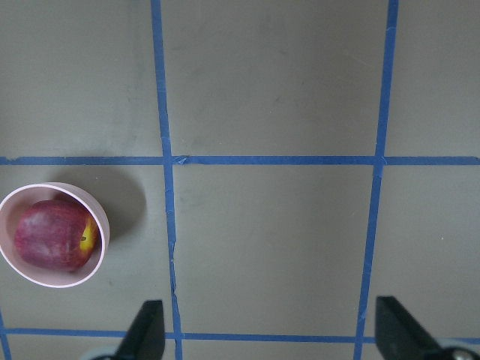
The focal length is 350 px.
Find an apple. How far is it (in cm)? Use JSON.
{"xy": [57, 235], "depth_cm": 35.5}
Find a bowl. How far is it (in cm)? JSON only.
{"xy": [22, 198], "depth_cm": 38.1}
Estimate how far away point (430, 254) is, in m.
0.412
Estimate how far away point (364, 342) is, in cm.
44.9
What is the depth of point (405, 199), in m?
0.395
